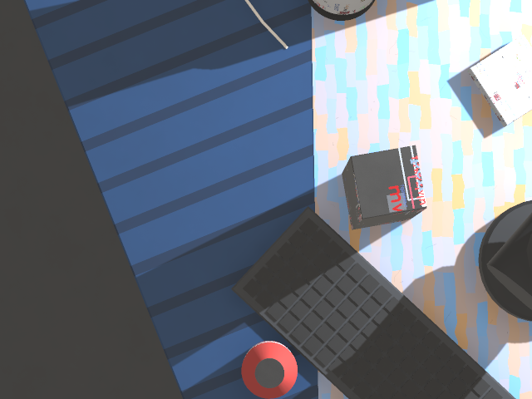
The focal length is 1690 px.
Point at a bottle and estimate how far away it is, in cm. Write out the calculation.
Pixel: (269, 370)
Edges: (244, 357), (294, 382)
Apparent size = sqrt((294 - 244)^2 + (382 - 357)^2) = 56 px
Real size ≈ 5.9 cm
Depth = focal length * real size / apparent size = 1690 * 5.9 / 56 = 178.1 cm
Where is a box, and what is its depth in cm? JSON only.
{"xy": [383, 187], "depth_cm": 174.0}
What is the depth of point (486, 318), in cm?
193.9
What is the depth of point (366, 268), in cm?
193.0
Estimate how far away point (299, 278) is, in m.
1.926
